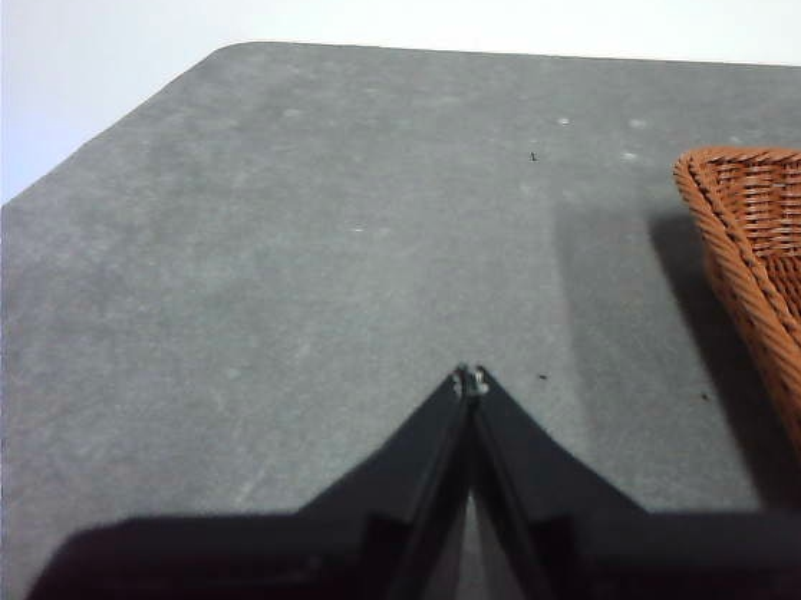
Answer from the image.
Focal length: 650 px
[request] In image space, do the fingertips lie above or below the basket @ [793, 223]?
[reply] Below.
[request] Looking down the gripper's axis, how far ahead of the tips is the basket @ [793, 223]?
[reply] 24.9 cm.
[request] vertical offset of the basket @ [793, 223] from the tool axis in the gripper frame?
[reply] 4.4 cm down.
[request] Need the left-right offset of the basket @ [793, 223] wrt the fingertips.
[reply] 18.8 cm to the right.
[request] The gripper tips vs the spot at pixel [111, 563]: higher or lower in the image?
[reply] Higher.
